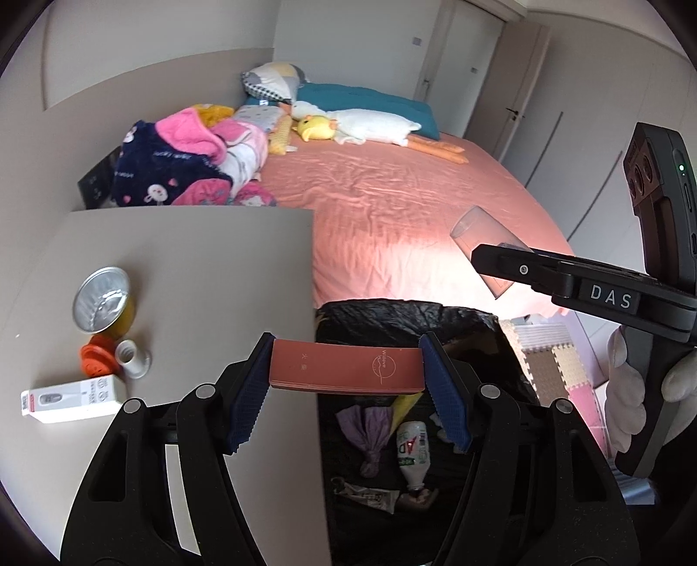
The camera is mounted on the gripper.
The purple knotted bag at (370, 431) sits 43.6 centimeters from the camera.
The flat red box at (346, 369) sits 10.5 centimeters from the camera.
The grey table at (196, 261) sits 28.2 centimeters from the camera.
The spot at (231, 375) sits 8.1 centimeters from the camera.
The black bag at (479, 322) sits 41.7 centimeters from the camera.
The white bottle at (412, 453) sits 40.6 centimeters from the camera.
